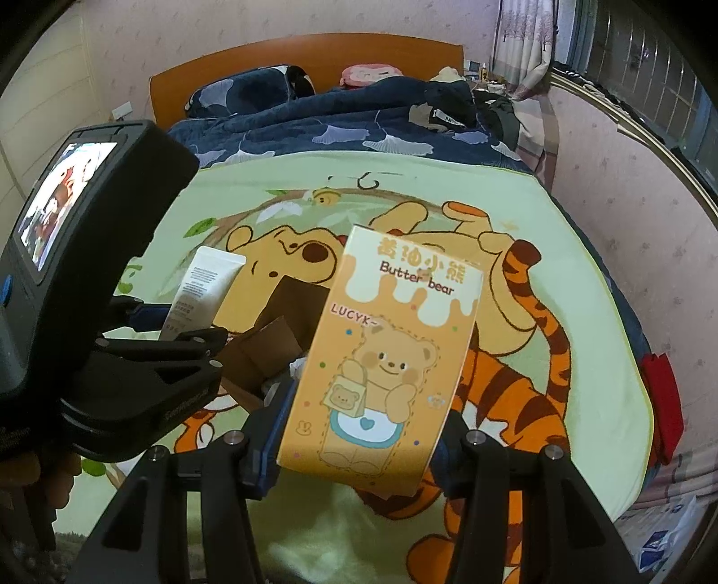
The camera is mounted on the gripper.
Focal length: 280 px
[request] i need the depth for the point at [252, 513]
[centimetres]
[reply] Around 29.8 centimetres
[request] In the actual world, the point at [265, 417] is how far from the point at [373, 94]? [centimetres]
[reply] Around 136.4 centimetres
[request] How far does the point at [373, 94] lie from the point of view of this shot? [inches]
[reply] Around 38.4 inches
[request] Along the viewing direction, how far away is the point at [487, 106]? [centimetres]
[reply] Around 106.0 centimetres
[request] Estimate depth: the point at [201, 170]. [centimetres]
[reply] Around 78.4 centimetres
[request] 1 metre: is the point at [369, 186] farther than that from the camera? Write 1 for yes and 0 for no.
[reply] 0
